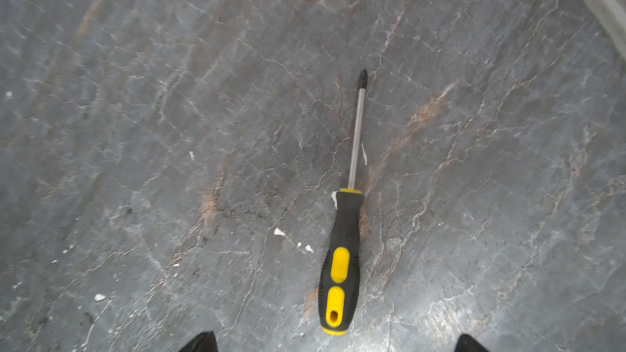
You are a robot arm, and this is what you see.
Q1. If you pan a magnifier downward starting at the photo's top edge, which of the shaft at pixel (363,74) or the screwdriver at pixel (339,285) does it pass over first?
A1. the shaft

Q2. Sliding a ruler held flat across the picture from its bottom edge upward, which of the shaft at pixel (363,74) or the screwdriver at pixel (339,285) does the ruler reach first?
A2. the screwdriver

